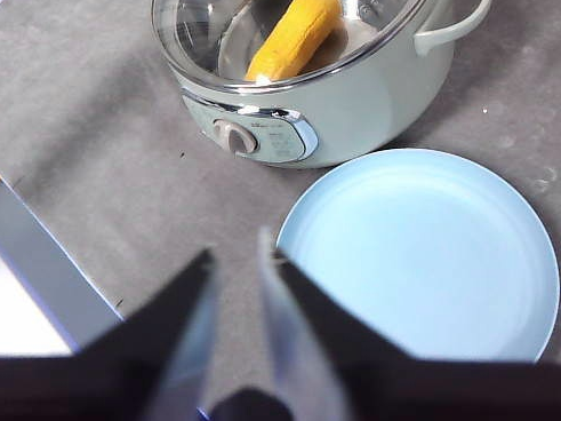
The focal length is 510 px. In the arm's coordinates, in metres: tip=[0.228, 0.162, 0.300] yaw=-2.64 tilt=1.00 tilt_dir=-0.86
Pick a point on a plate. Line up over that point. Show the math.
Plate: pixel (423, 253)
Spot straight below the gripper: (363, 418)
Error right in the picture ~ 0.060 m
Error up in the picture ~ 0.110 m
Picture right, in the arm's axes = (cos(yaw), sin(yaw)) = (cos(-2.64), sin(-2.64)) = (-0.877, -0.481)
Picture up, in the arm's axes = (-sin(yaw), cos(yaw)) = (0.481, -0.877)
Move = error right * picture right + error up * picture up = 0.060 * (-0.877, -0.481) + 0.110 * (0.481, -0.877) = (0.000, -0.125) m
New position = tip + move = (0.228, 0.162) + (0.000, -0.125) = (0.228, 0.037) m
Length of the move = sqrt(0.000**2 + (-0.125)**2) = 0.125 m
Lined up before the move (within 0.02 m)? 0.125 >= 0.02, so no
